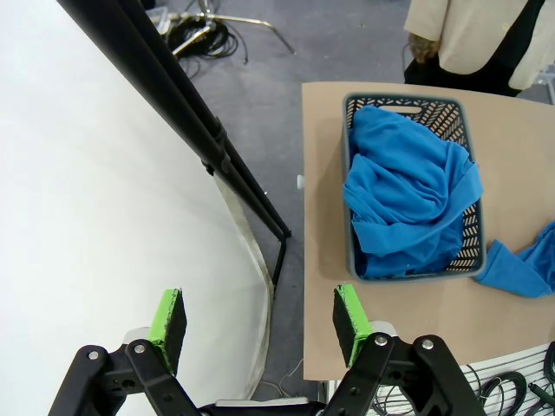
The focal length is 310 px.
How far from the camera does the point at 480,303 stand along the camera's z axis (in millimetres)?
514

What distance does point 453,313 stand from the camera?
1.697 feet

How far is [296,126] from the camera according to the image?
5.055ft

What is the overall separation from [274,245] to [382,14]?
1.553 metres

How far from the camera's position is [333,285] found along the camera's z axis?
54.9 cm

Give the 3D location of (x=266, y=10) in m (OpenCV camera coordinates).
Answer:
(-0.066, -1.247, 1.698)

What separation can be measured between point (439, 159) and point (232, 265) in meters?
0.857

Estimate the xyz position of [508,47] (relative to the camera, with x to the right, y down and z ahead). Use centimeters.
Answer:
(59.4, -41.9, 56.9)

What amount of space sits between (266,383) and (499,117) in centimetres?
139.3

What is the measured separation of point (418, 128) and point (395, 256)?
0.193 m

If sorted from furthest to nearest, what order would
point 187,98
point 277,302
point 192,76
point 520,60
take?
1. point 192,76
2. point 277,302
3. point 520,60
4. point 187,98

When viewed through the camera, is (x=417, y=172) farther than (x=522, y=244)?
No

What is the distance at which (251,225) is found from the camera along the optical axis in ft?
4.866

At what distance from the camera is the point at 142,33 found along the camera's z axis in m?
0.183

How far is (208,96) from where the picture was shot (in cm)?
162.3

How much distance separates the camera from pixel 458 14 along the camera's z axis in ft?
1.816

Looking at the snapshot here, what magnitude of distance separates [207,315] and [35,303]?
0.521 meters

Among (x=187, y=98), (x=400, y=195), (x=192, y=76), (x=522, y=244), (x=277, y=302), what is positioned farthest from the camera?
(x=192, y=76)

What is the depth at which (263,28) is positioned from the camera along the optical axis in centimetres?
167.4

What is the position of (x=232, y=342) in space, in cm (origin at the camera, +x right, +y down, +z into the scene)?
(-13.7, 41.0, 90.9)

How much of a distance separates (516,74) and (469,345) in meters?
0.724

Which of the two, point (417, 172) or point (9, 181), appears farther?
point (417, 172)

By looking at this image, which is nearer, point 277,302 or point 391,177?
point 391,177
